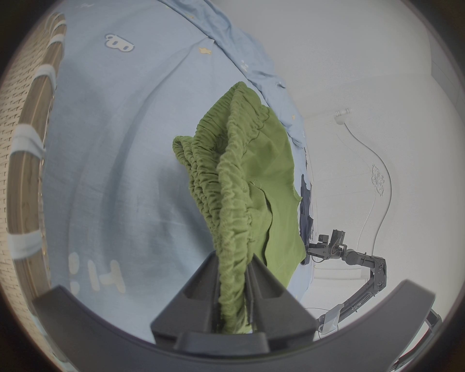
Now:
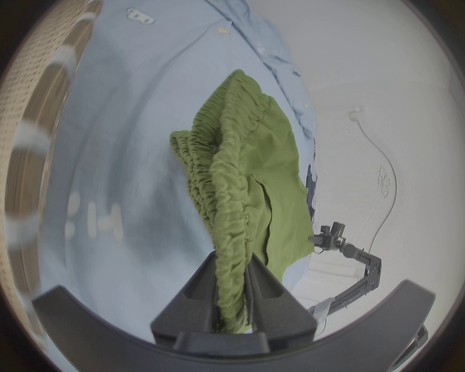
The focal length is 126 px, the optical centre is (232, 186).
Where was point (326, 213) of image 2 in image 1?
[324, 219]
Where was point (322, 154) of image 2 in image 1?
[313, 161]
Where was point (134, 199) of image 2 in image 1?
[131, 252]
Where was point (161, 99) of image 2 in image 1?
[146, 139]
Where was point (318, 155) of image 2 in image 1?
[309, 163]
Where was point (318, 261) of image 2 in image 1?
[322, 268]
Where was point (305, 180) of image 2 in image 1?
[300, 189]
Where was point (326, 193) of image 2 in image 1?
[322, 199]
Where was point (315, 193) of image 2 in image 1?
[311, 202]
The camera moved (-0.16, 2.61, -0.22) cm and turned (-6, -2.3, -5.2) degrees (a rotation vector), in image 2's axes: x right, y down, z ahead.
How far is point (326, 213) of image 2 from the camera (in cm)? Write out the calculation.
In image 1: (324, 219)
Lens distortion: too large to triangulate
Estimated depth: about 78.2 cm
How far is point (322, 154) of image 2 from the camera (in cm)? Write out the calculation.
In image 1: (313, 161)
Lens distortion: too large to triangulate
Estimated depth: about 90.2 cm
